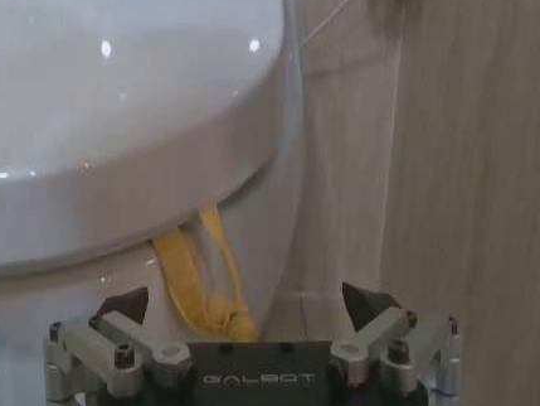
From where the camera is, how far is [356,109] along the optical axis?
864 mm

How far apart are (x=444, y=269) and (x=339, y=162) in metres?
0.320

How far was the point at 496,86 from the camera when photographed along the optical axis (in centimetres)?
49.8

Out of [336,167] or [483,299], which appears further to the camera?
[336,167]

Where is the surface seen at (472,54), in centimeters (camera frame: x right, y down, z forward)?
(26.5, -14.7, 55.2)

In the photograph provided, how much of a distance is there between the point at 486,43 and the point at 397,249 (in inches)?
14.32

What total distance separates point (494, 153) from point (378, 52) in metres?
0.386

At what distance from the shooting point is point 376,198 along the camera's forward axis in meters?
0.897

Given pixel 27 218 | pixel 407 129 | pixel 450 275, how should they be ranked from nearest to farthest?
1. pixel 27 218
2. pixel 450 275
3. pixel 407 129

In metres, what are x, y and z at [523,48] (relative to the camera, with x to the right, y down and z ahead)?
(0.269, -0.124, 0.452)

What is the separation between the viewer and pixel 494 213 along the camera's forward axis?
0.503 m

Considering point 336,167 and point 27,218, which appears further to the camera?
point 336,167

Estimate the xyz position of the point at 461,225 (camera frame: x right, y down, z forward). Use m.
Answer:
(0.257, 0.021, 0.577)

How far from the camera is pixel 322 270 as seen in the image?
94.7 cm

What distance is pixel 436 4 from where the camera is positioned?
0.664m

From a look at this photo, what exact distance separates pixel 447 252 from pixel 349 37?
392 millimetres

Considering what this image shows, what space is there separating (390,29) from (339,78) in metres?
0.123

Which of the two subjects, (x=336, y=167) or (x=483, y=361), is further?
(x=336, y=167)

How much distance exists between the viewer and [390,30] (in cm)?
83.4

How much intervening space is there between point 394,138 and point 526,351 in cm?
45.5

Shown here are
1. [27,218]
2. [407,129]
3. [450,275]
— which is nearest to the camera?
[27,218]

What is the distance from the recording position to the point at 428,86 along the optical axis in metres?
0.687

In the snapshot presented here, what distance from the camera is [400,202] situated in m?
0.797
